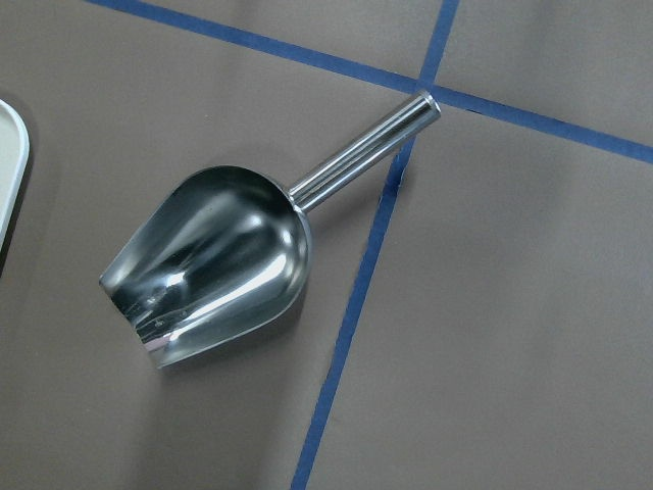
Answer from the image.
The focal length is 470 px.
Estimate how far the spot at pixel <150, 279> lies from the spot at pixel <24, 136> in the physical scene.
13.1cm

Please estimate how far the spot at pixel <282, 40> lies from the spot at pixel <158, 408>.
26.0cm

distance the spot at pixel <504, 28> and the spot at pixel <91, 323>
33.6cm

What's the camera's distance to the spot at pixel <91, 323>?
32.2cm

Give me the range from the camera to the spot at pixel <504, 28>.
30.1cm

Along the viewing direction, how far away is the spot at pixel <24, 136>?
31.2cm

